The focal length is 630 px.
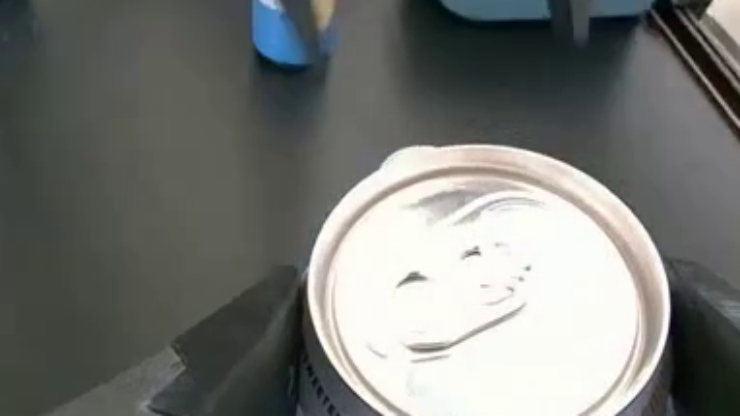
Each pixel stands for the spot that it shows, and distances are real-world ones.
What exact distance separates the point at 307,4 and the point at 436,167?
10.8 centimetres

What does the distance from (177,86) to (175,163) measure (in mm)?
83

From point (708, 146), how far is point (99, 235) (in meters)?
0.51

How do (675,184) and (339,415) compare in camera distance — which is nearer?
(339,415)

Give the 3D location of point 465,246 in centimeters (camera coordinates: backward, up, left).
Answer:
(-9.6, -0.6, -1.5)

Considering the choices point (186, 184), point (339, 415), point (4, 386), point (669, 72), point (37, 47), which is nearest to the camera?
point (339, 415)

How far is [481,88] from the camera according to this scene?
1.842ft

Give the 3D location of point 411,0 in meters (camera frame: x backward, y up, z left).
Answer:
(-0.626, 0.208, -0.043)

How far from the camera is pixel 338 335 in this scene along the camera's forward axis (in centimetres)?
8.8

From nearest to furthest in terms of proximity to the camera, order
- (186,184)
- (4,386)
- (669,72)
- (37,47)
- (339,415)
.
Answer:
(339,415) → (4,386) → (186,184) → (37,47) → (669,72)

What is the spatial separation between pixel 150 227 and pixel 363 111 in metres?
0.19

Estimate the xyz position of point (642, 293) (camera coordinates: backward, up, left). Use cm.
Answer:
(-9.0, -1.2, -4.0)

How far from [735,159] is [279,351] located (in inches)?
22.61

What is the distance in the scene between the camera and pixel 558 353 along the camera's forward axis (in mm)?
85

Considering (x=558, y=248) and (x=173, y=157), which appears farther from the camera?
(x=173, y=157)

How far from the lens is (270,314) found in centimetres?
8.7

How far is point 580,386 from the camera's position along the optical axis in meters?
0.08

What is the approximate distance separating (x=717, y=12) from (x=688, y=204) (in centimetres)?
215.8

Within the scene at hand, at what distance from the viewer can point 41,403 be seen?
13.93 inches

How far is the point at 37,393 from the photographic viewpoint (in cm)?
35.7

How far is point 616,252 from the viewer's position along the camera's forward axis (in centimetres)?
9.4

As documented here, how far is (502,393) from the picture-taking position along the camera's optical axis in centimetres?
8.2

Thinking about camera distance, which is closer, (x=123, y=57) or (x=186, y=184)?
(x=186, y=184)
